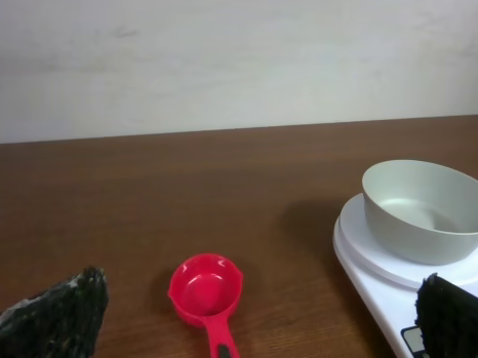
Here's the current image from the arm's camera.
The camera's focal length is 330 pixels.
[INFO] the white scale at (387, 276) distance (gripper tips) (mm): 223
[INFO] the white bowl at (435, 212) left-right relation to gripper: right
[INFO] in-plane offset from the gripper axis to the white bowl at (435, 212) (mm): 175 to the right, 117 down
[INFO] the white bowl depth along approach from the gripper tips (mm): 223
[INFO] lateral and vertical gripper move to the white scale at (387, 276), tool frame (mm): 103 to the right, 133 down
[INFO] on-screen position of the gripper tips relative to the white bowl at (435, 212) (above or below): below
